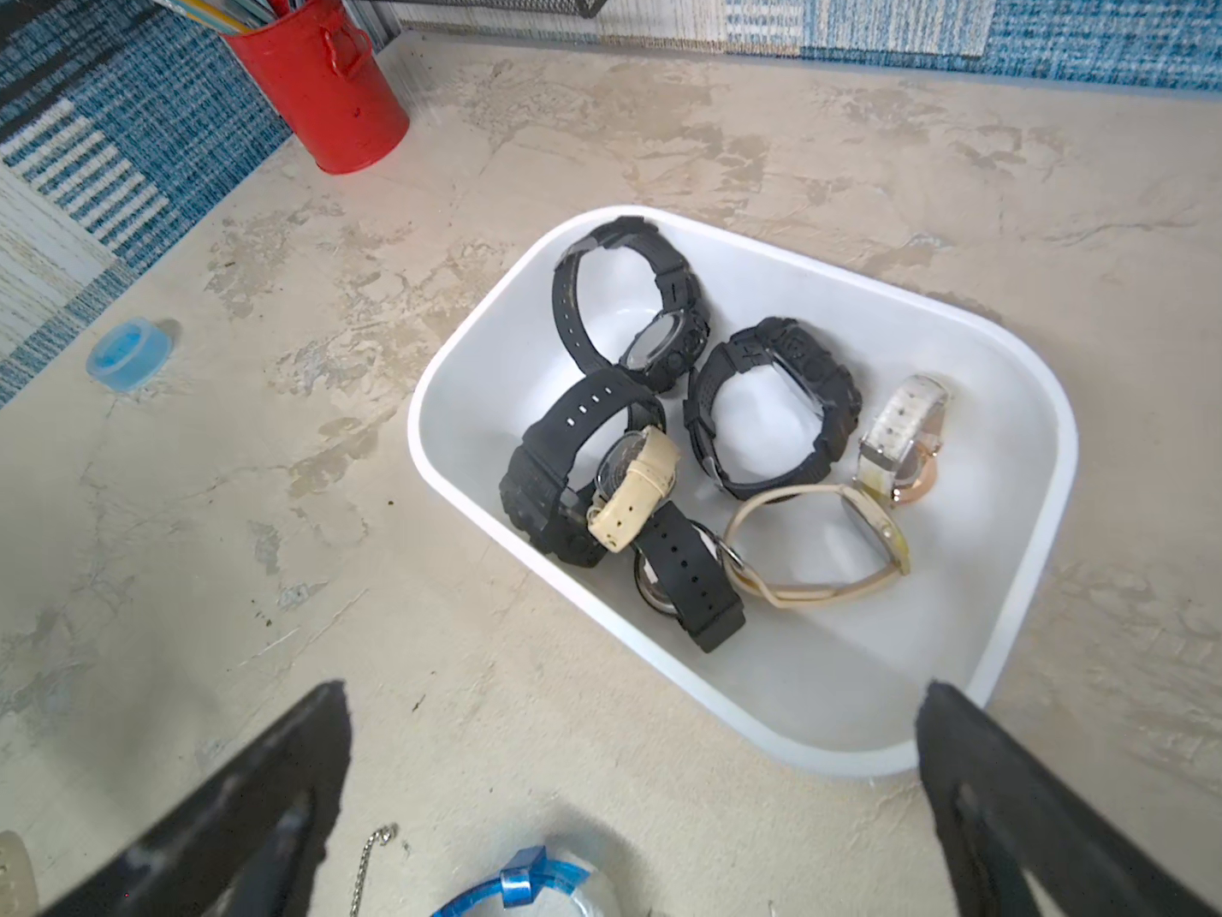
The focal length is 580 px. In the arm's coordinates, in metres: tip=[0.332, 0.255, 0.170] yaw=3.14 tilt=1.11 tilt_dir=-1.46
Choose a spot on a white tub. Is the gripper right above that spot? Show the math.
White tub: pixel (818, 679)
Spot straight below the gripper: (731, 801)
Error right in the image ≈ 0.038 m
Error up in the image ≈ 0.038 m
Image right, in the arm's axes = (cos(yaw), sin(yaw)) = (cos(3.14), sin(3.14)) = (-1.000, 0.002)
Image up, in the arm's axes = (-sin(yaw), cos(yaw)) = (-0.002, -1.000)
Move = error right × image right + error up × image up = 0.038 × (-1.000, 0.002) + 0.038 × (-0.002, -1.000) = (-0.038, -0.038) m
New position = tip + move = (0.332, 0.255) + (-0.038, -0.038) = (0.294, 0.217) m
Length of the move = √((-0.038)² + (-0.038)²) = 0.054 m
Lined up (within 0.02 m)? 0.054 ≥ 0.02, so no
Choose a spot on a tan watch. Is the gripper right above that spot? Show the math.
Tan watch: pixel (636, 479)
Spot straight below the gripper: (731, 801)
Error right in the image ≈ -0.022 m
Error up in the image ≈ 0.095 m
Image right, in the arm's axes = (cos(yaw), sin(yaw)) = (cos(3.14), sin(3.14)) = (-1.000, 0.002)
Image up, in the arm's axes = (-sin(yaw), cos(yaw)) = (-0.002, -1.000)
Move = error right × image right + error up × image up = -0.022 × (-1.000, 0.002) + 0.095 × (-0.002, -1.000) = (0.022, -0.095) m
New position = tip + move = (0.332, 0.255) + (0.022, -0.095) = (0.354, 0.160) m
Length of the move = √(0.022² + (-0.095)²) = 0.098 m
Lined up (within 0.02 m)? 0.098 ≥ 0.02, so no
